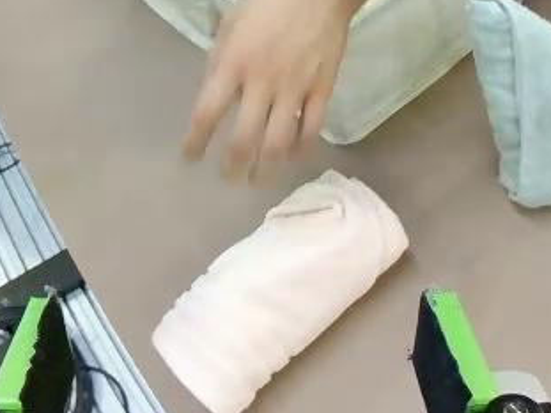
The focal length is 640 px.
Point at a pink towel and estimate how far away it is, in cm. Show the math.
Location: (284, 291)
Opposite edges: (180, 383), (375, 194)
Apparent span = sqrt((375 - 180)^2 + (383 - 194)^2) = 272 px
Real span ≈ 21.5 cm
Distance from the camera = focal length * real span / apparent span = 640 * 21.5 / 272 = 50.6 cm
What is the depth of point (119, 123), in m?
0.754
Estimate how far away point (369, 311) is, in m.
0.520
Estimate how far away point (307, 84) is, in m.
0.448
